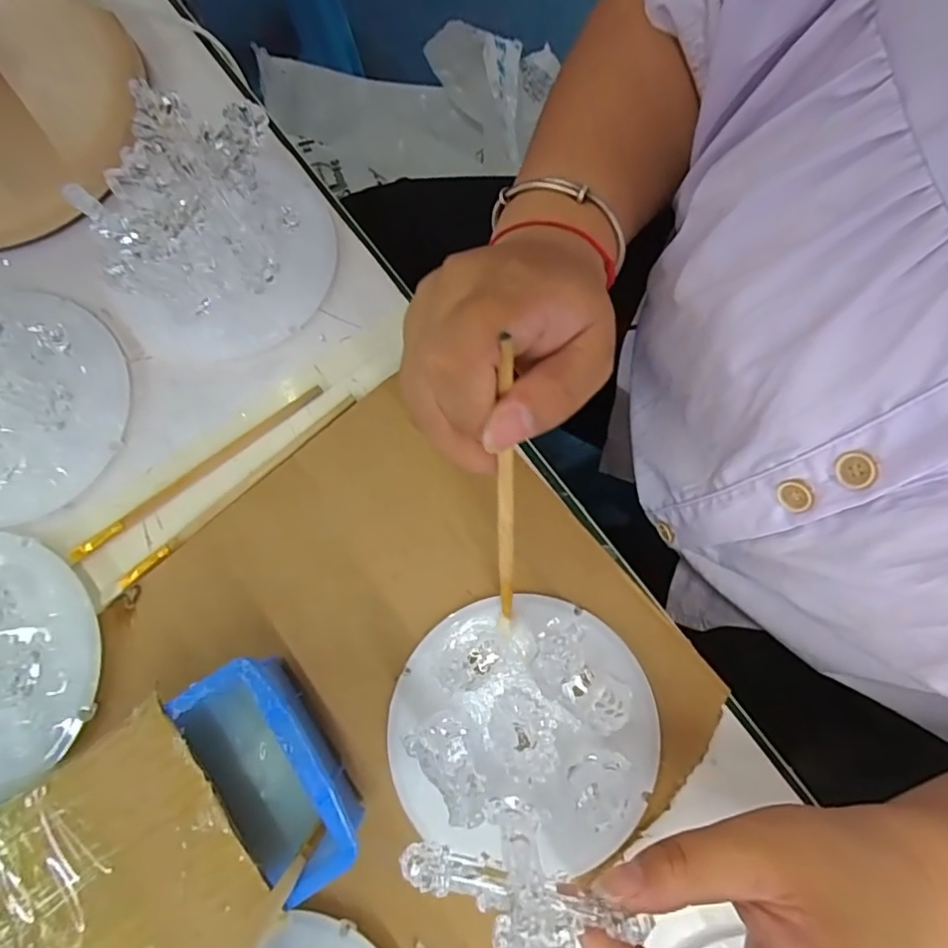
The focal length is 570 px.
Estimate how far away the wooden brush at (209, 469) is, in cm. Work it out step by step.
Opposite edges: (70, 560), (322, 389)
True span parallel to the image plane ≈ 16.7 cm
Span in the image = √((322 − 70)² + (560 − 389)²) = 305 px
Depth = focal length × true span ÷ span in the image = 570 × 16.7 ÷ 305 = 31.2 cm
